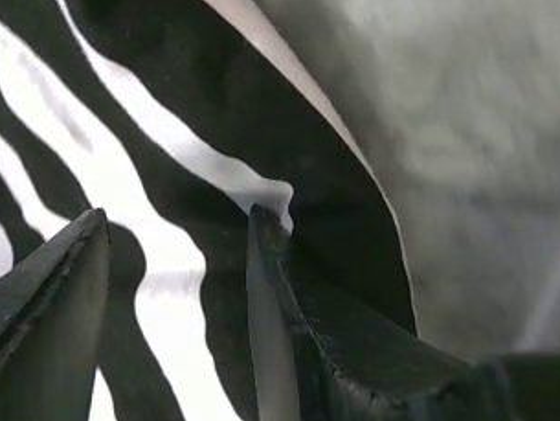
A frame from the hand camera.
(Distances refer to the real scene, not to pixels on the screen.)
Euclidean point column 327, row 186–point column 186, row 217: 4.2 cm
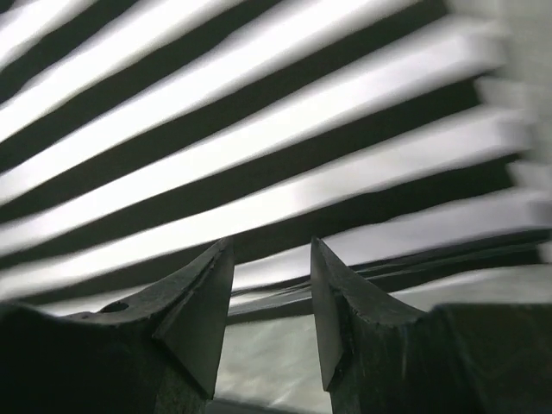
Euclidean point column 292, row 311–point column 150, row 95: 15.9 cm
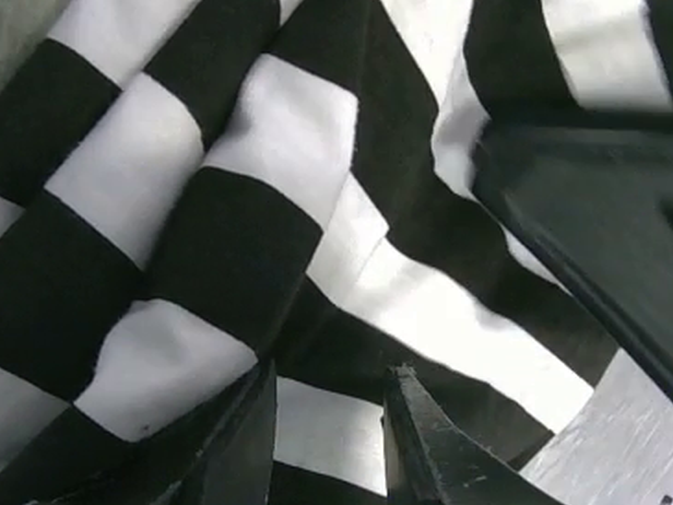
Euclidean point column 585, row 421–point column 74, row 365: 31.6 cm
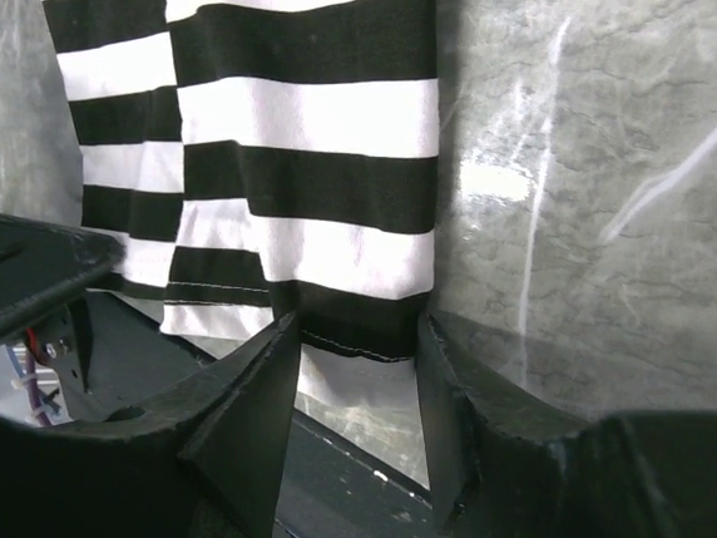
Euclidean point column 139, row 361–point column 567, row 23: 25.9 cm
